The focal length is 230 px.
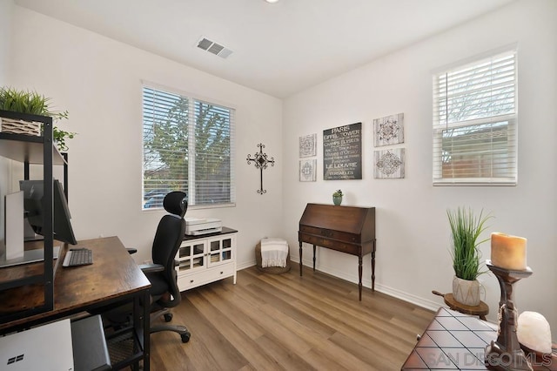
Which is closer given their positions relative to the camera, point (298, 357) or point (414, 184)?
point (298, 357)

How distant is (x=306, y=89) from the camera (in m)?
3.69

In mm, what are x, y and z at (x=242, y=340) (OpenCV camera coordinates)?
(-301, 1294, 1905)

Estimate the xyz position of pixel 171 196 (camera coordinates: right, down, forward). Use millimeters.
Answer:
(-967, 98, 2059)

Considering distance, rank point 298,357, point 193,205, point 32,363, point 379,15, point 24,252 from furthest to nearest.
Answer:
1. point 193,205
2. point 379,15
3. point 298,357
4. point 24,252
5. point 32,363

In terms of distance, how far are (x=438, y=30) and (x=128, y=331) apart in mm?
3904

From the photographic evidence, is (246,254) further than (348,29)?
Yes

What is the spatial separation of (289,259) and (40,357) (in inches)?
119

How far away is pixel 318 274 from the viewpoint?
332 cm

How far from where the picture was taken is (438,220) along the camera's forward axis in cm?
236

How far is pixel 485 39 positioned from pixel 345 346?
2.95 m

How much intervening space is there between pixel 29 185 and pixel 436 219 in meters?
3.27

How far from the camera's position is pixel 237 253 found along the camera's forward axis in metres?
3.49

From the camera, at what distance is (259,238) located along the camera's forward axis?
3.76 m

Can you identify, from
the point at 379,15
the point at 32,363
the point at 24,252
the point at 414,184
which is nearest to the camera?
the point at 32,363

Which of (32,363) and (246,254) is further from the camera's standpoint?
(246,254)

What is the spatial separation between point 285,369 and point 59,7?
3.49 metres

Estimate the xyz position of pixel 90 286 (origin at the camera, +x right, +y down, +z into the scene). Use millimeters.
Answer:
(-957, 515, 1162)

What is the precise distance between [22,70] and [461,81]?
4.02 metres

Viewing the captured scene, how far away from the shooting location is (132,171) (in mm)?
2561

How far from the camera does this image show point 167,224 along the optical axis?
6.66 ft

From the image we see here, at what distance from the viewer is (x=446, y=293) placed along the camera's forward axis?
2316mm

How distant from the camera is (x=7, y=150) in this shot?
1.30m
